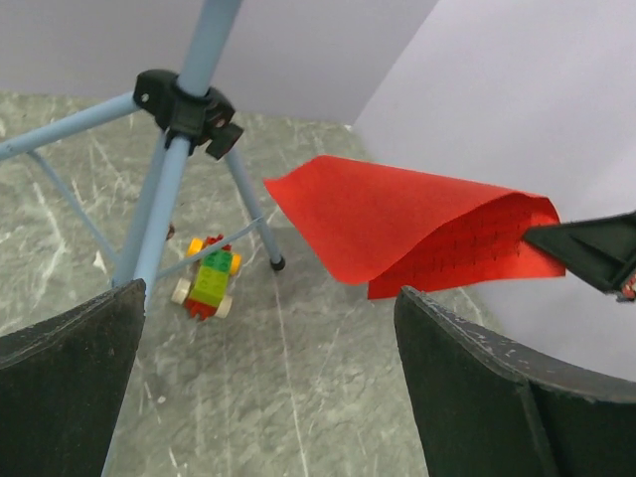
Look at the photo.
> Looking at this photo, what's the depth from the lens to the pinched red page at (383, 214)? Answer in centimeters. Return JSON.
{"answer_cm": 40}
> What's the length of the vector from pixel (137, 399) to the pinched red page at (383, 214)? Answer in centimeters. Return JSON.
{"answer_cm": 28}
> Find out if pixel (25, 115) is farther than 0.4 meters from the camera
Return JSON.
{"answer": true}
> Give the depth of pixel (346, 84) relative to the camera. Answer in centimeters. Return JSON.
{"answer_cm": 88}
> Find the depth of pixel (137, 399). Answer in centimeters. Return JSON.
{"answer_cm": 37}
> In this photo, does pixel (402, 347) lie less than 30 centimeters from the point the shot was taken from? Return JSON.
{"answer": true}
